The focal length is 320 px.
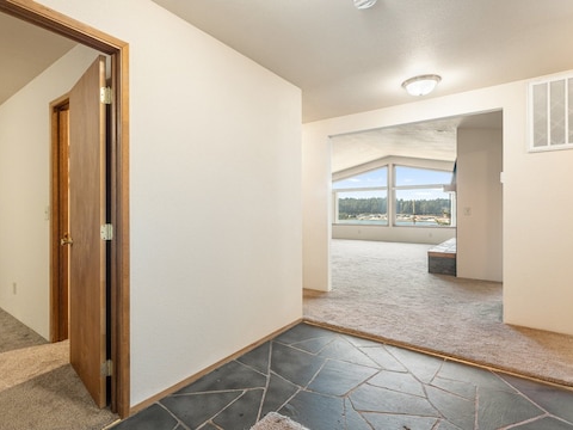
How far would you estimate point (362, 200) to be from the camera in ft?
41.7

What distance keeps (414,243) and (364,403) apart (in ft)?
32.1

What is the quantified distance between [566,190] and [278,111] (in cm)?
276

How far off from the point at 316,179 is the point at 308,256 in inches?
42.8

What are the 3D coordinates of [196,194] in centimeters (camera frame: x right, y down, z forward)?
(-64, -15, 220)

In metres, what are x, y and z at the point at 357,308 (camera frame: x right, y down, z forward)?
(0.80, 1.08, 3.73)

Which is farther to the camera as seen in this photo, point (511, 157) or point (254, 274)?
point (511, 157)

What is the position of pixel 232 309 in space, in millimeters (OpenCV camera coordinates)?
(-442, 758, 2518)

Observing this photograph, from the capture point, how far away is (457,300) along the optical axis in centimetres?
418

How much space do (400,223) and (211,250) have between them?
10.4 metres

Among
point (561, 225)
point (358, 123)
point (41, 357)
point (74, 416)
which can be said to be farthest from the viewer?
point (358, 123)

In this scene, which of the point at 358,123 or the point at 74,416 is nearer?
the point at 74,416

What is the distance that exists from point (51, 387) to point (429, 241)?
35.4 feet

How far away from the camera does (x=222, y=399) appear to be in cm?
198

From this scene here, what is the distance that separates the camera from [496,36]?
2.48 metres

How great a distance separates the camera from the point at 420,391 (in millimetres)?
2146

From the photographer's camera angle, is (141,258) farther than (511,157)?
No

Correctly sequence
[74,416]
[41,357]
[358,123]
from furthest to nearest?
[358,123] → [41,357] → [74,416]

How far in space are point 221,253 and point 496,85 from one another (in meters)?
3.25

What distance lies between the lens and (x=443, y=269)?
5.77 m

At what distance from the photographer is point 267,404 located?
194 cm

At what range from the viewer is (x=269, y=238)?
2947mm

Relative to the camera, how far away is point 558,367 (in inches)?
98.0
